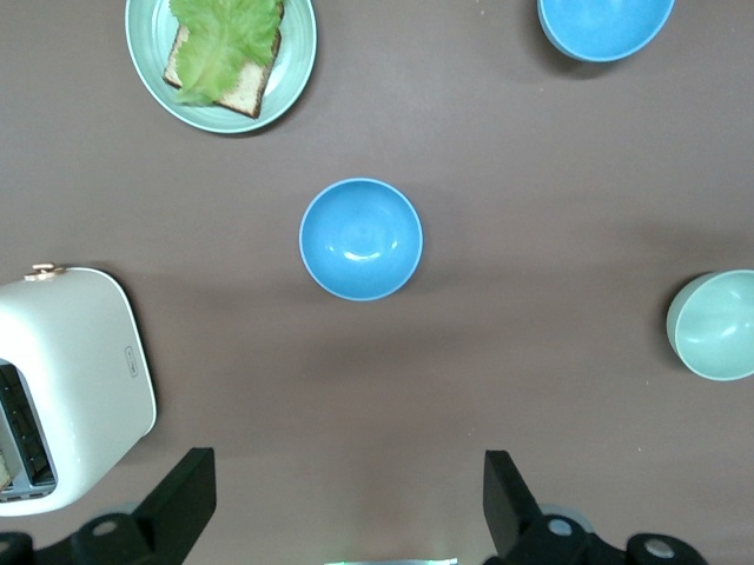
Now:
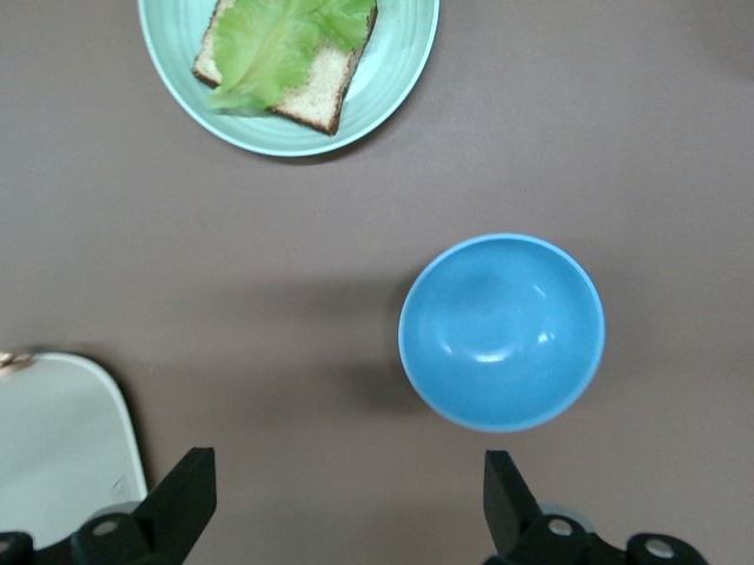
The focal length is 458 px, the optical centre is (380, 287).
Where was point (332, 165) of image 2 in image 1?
[258, 138]
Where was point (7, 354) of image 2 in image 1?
[50, 265]
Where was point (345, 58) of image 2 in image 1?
[261, 69]
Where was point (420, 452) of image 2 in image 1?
[326, 327]
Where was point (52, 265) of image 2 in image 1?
[74, 208]
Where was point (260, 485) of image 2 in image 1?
[222, 355]
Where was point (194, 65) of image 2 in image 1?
[164, 74]
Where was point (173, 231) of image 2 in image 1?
[156, 183]
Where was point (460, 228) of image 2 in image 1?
[342, 178]
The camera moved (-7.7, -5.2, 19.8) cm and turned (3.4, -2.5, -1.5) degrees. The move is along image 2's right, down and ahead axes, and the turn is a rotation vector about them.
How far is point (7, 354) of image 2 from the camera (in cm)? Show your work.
Same point in image 1: (50, 265)
Lens distortion: small
Without the rotation = (50, 265) rotated by (-3.4, 2.5, 1.5) degrees = (80, 284)
Parallax in x = 80 − 7 = 73 px
Pixels from centre = 80 − 380 = -300 px
Depth = (focal length × move right − pixels from centre × move ahead) ÷ parallax = (458 × (-7.7) − (-300) × 19.8) ÷ 73 = (-3526.6 − (-5940)) ÷ 73 = 2413.4 ÷ 73 = 33.1 cm
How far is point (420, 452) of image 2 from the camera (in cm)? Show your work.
Same point in image 1: (326, 327)
Lens distortion: small
Without the rotation = (326, 327) rotated by (-3.4, 2.5, 1.5) degrees = (344, 353)
Parallax in y = 353 − 452 = -99 px
Pixels from centre = 353 − 287 = 66 px
Depth = (focal length × move down − pixels from centre × move ahead) ÷ parallax = (458 × (-5.2) − 66 × 19.8) ÷ (-99) = (-2381.6 − 1306.8) ÷ (-99) = -3688.4 ÷ (-99) = 37.3 cm
